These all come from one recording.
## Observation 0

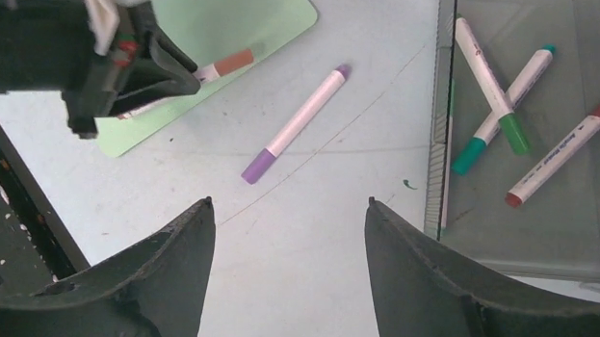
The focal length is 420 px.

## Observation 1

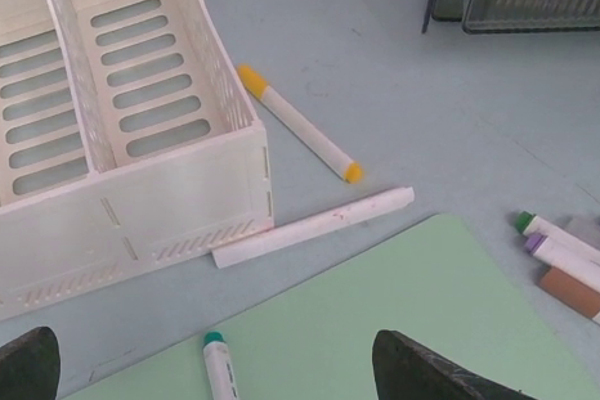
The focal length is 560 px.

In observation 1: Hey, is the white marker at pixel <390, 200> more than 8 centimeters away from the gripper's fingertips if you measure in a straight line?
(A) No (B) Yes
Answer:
B
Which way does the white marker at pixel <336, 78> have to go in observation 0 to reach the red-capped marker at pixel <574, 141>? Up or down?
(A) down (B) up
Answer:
A
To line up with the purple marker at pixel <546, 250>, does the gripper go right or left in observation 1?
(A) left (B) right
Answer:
B
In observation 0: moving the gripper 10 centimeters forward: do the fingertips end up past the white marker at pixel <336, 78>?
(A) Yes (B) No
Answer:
B
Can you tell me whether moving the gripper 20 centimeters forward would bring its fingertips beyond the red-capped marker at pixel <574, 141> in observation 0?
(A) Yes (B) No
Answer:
A
